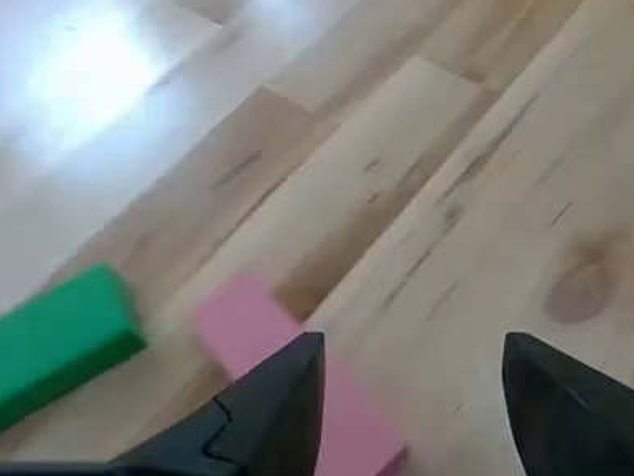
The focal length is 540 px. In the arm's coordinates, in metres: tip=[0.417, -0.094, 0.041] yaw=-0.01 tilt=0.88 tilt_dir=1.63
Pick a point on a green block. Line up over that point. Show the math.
Green block: at (35, 353)
Going straight down, the gripper lands at: (420, 423)
Offset right in the image ≈ -0.116 m
Offset up in the image ≈ 0.020 m
Image right, in the arm's axes = (cos(yaw), sin(yaw)) = (cos(-0.01), sin(-0.01)) = (1.000, -0.010)
Image up, in the arm's axes = (-sin(yaw), cos(yaw)) = (0.010, 1.000)
Move = offset right · image right + offset up · image up = -0.116 · (1.000, -0.010) + 0.020 · (0.010, 1.000) = (-0.116, 0.021) m
Goal = tip + move = (0.417, -0.094) + (-0.116, 0.021) = (0.301, -0.073) m
Distance to move = √((-0.116)² + 0.021²) = 0.118 m
Lined up before the move (within 0.02 m)? 0.118 ≥ 0.02, so no
